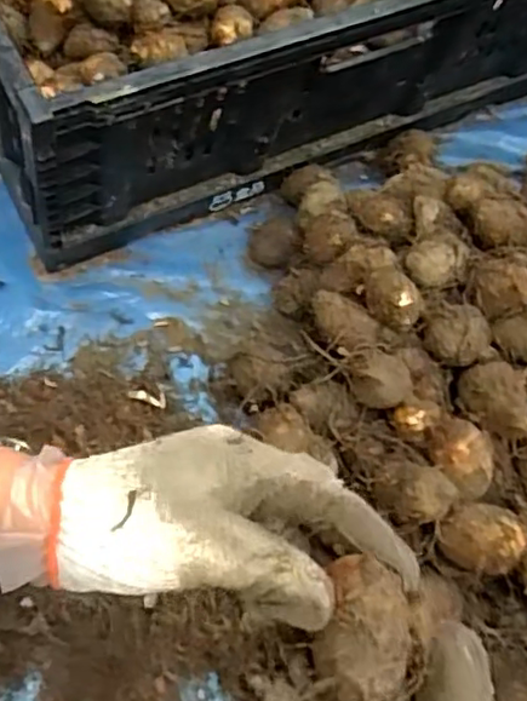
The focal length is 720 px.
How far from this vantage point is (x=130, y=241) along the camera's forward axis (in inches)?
25.51

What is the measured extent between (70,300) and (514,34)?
0.482 meters

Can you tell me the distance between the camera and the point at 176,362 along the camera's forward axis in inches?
23.90

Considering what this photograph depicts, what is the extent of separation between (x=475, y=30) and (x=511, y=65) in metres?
0.129

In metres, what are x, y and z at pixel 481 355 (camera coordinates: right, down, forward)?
(0.153, 0.000, 0.546)

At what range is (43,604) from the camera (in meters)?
0.490

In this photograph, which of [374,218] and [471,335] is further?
[374,218]

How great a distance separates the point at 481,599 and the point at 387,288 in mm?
218

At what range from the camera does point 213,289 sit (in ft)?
2.125

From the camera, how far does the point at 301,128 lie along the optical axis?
64.9cm

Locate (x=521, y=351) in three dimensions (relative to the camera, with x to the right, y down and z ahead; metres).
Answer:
(0.183, -0.003, 0.553)

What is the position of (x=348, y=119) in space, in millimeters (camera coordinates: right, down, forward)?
(80, -223, 683)

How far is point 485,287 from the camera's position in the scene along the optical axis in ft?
1.831

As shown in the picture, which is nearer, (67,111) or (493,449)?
(67,111)

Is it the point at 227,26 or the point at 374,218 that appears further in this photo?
the point at 374,218

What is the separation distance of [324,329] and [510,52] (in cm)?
37.1

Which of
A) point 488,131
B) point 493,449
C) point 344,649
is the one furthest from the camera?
point 488,131

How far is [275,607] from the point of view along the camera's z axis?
0.290 meters

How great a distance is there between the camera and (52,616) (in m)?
0.489

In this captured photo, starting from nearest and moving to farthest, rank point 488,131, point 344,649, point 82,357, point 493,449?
point 344,649
point 493,449
point 82,357
point 488,131

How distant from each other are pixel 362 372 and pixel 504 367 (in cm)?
10.6

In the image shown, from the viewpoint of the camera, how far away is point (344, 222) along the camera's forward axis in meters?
0.605

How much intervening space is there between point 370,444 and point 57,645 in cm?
25.5
